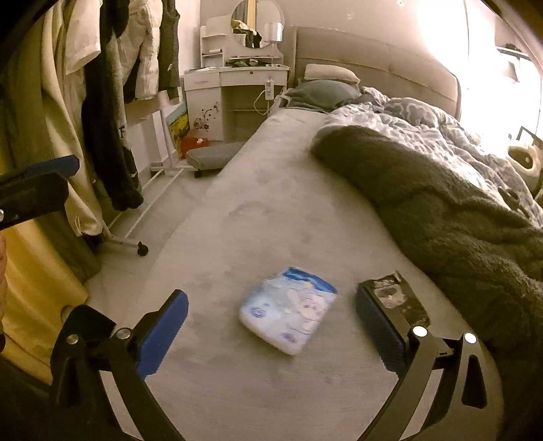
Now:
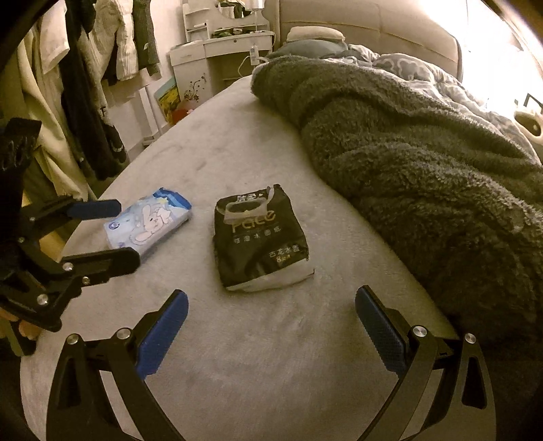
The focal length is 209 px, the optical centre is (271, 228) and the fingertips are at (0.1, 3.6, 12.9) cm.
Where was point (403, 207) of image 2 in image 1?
[468, 284]
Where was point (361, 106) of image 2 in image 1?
[437, 200]
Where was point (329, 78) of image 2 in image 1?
[416, 171]
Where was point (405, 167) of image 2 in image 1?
[469, 258]
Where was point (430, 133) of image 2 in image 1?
[472, 218]
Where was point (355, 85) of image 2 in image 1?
[434, 182]
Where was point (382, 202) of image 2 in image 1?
[456, 280]
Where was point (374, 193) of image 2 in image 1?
[450, 274]
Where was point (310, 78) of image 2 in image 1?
[399, 166]
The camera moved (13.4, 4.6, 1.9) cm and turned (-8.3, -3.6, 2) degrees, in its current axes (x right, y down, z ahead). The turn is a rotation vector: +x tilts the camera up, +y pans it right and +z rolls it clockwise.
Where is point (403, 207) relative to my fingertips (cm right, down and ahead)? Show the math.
Match in image 1: (468, 284)
Lens distortion: too large to triangulate
Depth by eye ≈ 11.5 cm
Right of the camera ≈ 8.6 cm
Down from the camera ≈ -1.4 cm
From the fingertips = (right, down, depth) − fingertips = (8.6, -1.4, 11.5) − (0.1, 3.6, 12.9) = (8.5, -5.0, -1.4) cm
Between the fingers? no
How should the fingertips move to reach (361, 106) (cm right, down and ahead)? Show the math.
Match in image 1: (437, 200)
Lens distortion: too large to triangulate
Depth by eye ≈ 16.1 cm
Right of the camera ≈ 8.6 cm
Down from the camera ≈ -11.7 cm
From the fingertips = (right, down, depth) − fingertips = (8.6, -11.7, 16.1) − (0.1, 3.6, 12.9) = (8.5, -15.3, 3.2) cm
Between the fingers? no
